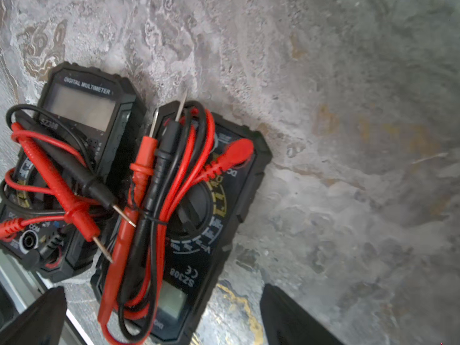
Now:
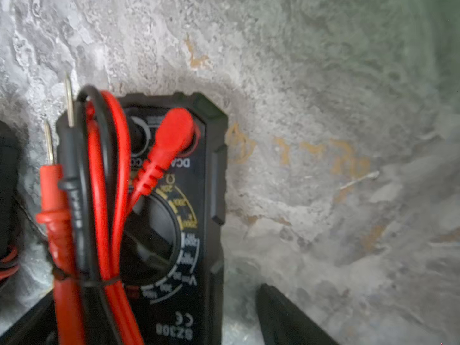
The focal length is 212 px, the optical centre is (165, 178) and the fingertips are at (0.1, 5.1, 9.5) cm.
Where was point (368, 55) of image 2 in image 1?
[446, 60]
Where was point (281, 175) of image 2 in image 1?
[360, 148]
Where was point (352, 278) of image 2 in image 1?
[416, 238]
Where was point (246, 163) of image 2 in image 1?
[330, 136]
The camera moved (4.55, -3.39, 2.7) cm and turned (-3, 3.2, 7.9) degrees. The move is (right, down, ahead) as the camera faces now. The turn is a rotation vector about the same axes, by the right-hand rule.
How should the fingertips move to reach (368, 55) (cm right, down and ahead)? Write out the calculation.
In image 1: (446, 60)
Lens distortion: small
Corrected for the turn = (446, 60) rotated by (3, -3.2, -7.9) degrees = (406, 18)
Disparity in x = 406 - 368 = 38 px
Pixels from centre = 406 - 165 = 241 px
Depth = (focal length * move right - pixels from centre * move ahead) / disparity = (212 * 4.55 - 241 * 2.7) / 38 = (964.6 - 650.7) / 38 = 313.9 / 38 = 8.3 cm
Right of the camera ≈ 8.0 cm
Down from the camera ≈ -4.5 cm
From the fingertips = (right, down, depth) - fingertips = (8.0, -4.5, 8.3) - (0.1, 5.1, 9.5) = (7.9, -9.6, -1.2) cm
Between the fingers? no
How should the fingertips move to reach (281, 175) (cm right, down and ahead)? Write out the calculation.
In image 1: (360, 148)
Lens distortion: small
Corrected for the turn = (360, 148) rotated by (3, -3.2, -7.9) degrees = (335, 113)
Disparity in y = 113 - 175 = -62 px
Pixels from centre = 113 - 178 = -65 px
Depth = (focal length * move down - pixels from centre * move ahead) / disparity = (212 * (-3.39) - (-65) * 2.7) / (-62) = (-718.68 - (-175.5)) / (-62) = -543.18 / (-62) = 8.8 cm
Right of the camera = (x - centre x) * depth / focal length = (281 - 165) * 8.8 / 212 = 4.8 cm
Down from the camera = (y - centre y) * depth / focal length = (175 - 178) * 8.8 / 212 = -0.1 cm
From the fingertips = (right, down, depth) - fingertips = (4.8, -0.1, 8.8) - (0.1, 5.1, 9.5) = (4.7, -5.2, -0.7) cm
Between the fingers? no
